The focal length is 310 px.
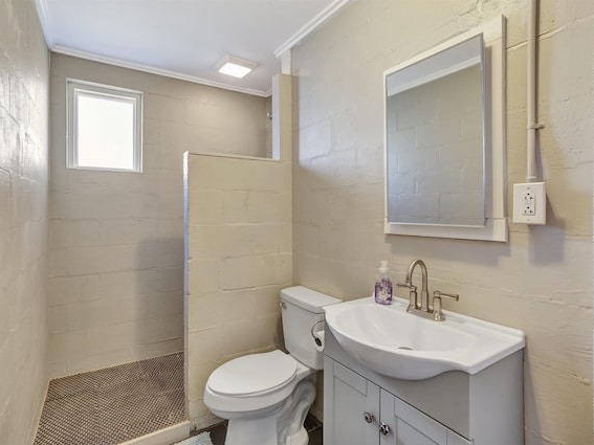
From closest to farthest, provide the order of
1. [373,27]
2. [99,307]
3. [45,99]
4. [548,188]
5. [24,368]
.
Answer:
[548,188] < [24,368] < [373,27] < [45,99] < [99,307]

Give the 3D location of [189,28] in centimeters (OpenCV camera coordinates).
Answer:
(-70, -125, 199)

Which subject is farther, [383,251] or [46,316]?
[46,316]

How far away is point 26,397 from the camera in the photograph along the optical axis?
141 cm

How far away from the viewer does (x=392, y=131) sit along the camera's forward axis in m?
1.51

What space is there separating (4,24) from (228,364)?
178 cm

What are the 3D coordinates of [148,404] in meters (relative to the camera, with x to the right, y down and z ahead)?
(-0.96, 1.18, 1.99)

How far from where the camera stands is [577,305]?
980mm

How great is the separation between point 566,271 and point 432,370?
515mm

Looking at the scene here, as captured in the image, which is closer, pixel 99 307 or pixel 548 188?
pixel 548 188

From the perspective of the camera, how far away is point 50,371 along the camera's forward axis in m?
2.18

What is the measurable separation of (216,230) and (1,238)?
1015 mm

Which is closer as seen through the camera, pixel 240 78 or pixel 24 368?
pixel 24 368

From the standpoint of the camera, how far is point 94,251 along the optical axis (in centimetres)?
232

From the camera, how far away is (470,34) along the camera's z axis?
1.21 m

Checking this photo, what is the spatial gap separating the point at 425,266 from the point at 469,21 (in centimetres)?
98

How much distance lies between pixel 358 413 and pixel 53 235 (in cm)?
230

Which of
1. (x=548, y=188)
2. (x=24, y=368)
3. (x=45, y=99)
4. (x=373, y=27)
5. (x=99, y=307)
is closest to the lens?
(x=548, y=188)

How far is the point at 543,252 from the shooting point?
1046 mm

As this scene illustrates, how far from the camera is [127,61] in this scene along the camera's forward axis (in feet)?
7.85

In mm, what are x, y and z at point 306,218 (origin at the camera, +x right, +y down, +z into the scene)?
(59, -28, 2099)

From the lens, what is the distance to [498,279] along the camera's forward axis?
1.16 metres

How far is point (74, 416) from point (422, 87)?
2.65 m
